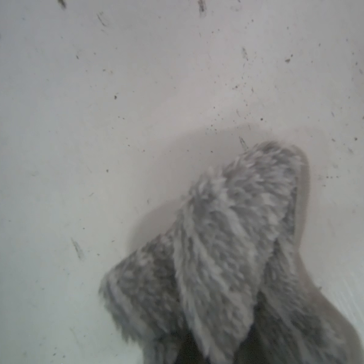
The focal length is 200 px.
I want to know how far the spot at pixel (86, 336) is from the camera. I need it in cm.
10.7 cm
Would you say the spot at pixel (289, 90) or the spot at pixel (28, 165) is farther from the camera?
the spot at pixel (28, 165)
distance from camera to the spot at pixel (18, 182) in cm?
11.8 cm
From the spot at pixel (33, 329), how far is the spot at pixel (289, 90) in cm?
17.0 cm
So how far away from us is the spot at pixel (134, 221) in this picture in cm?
10.5 cm
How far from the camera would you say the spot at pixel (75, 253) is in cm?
11.0 cm
